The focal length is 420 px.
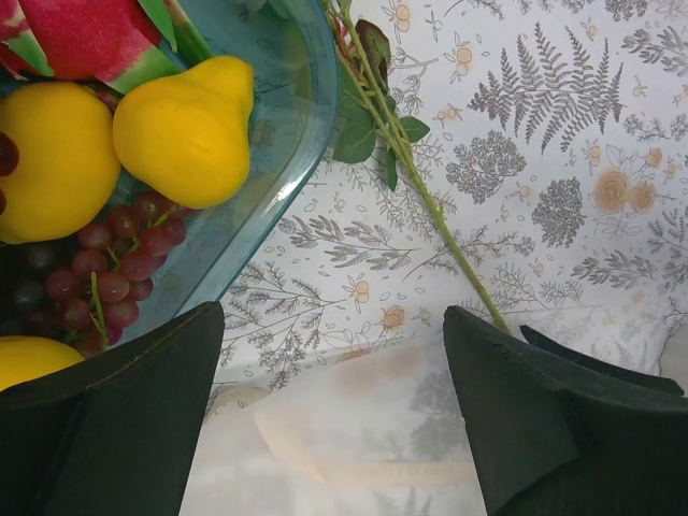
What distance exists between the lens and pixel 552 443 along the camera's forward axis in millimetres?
76

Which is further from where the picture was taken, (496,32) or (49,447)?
(496,32)

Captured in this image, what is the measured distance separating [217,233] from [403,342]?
0.567 feet

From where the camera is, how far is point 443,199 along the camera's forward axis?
1.103 feet

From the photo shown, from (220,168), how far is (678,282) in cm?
47.7

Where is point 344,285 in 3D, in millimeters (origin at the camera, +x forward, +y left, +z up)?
(325, -7, -18)

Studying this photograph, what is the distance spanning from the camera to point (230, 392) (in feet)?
1.03

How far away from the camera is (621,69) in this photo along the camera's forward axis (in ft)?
1.19

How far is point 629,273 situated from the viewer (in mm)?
412

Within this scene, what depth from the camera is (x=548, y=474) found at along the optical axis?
0.08 metres

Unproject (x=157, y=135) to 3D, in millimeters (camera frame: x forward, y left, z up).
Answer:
(197, 84, 59)

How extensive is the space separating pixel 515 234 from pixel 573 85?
134 mm

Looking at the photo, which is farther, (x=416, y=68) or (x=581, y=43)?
(x=581, y=43)

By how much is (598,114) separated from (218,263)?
351mm

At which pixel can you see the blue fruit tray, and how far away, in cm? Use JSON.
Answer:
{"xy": [303, 129], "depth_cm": 21.6}

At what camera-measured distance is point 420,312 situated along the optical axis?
0.35 m

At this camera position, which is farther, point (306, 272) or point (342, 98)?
point (306, 272)

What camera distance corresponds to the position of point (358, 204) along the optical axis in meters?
0.32
